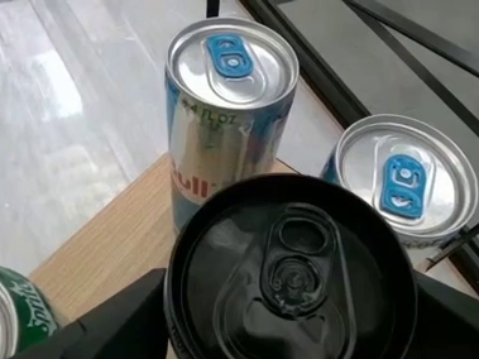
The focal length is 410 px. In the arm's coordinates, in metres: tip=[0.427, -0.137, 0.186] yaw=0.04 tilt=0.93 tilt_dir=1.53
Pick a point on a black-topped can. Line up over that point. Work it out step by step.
Black-topped can: pixel (287, 297)
Where the gripper would land: (286, 297)
Gap right in the image ≈ -0.003 m
Gap up in the image ≈ -0.007 m
Image right, in the arm's axes = (cos(yaw), sin(yaw)) = (cos(0.04), sin(0.04)) = (0.999, 0.040)
Image up, in the arm's axes = (-sin(yaw), cos(yaw)) = (-0.040, 0.999)
Move = gap right * image right + gap up * image up = -0.003 * (0.999, 0.040) + (-0.007) * (-0.040, 0.999) = (-0.003, -0.007) m
Target = tip + move = (0.427, -0.137) + (-0.003, -0.007) = (0.424, -0.144) m
Distance to move = sqrt((-0.003)^2 + (-0.007)^2) = 0.008 m
Lined up to begin with (within 0.02 m)? 0.008 < 0.02, so yes
